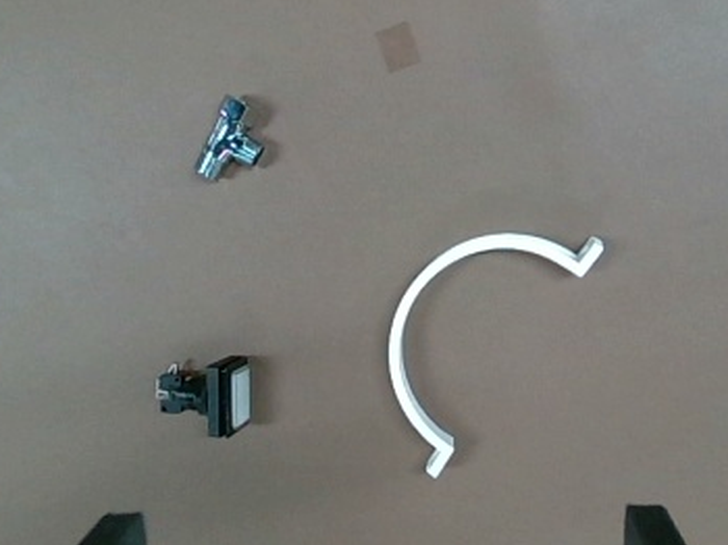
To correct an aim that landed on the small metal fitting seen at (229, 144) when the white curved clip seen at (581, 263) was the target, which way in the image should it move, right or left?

Right

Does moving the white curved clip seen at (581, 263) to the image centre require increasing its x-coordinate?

No

